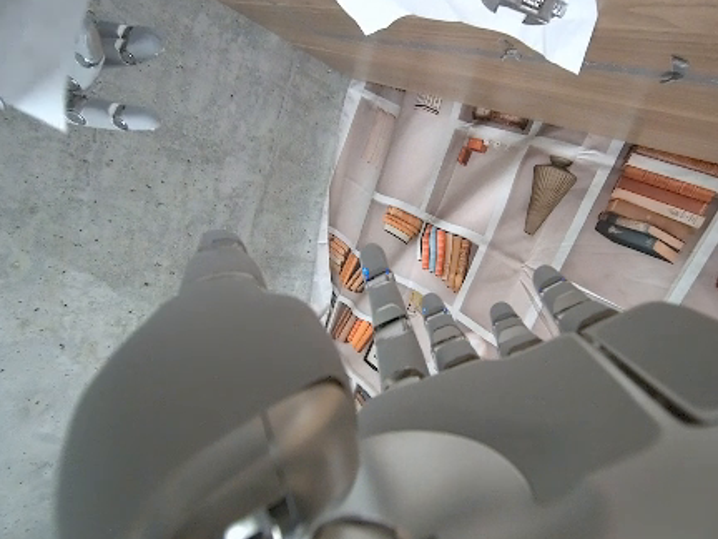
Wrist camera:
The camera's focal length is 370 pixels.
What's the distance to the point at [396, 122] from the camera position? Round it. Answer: 0.92 m
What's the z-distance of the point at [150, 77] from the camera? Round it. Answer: 0.76 m
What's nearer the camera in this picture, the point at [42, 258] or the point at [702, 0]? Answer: the point at [702, 0]
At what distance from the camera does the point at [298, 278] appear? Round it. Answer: 1.19 m
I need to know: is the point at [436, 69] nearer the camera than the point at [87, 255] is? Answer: yes
